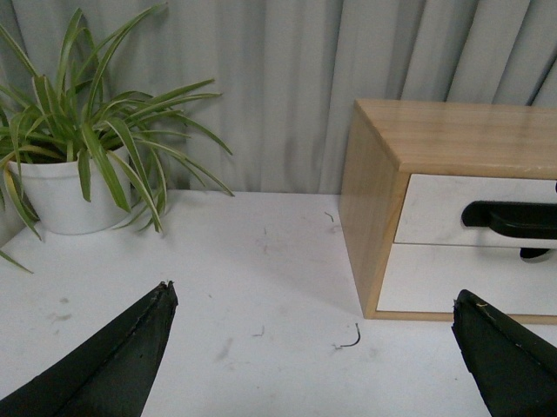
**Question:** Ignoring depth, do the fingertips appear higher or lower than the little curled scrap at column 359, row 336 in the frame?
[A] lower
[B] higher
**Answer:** [B]

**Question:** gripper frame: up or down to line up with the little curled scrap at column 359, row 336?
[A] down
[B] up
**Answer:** [A]

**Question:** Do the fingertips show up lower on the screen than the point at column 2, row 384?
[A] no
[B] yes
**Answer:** [A]

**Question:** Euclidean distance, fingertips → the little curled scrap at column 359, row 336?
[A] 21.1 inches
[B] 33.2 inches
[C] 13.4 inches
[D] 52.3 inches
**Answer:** [C]

